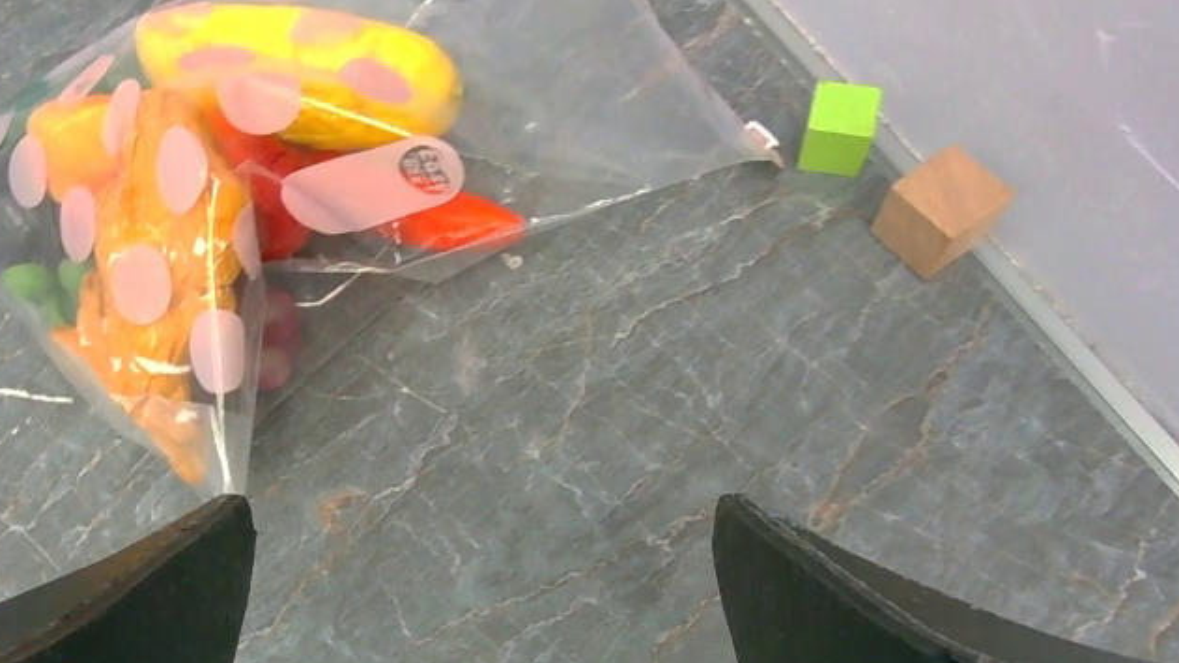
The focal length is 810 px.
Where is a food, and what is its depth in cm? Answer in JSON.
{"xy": [193, 189], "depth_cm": 24.9}
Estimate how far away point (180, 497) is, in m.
0.33
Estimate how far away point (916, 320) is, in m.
0.30
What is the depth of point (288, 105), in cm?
25.7
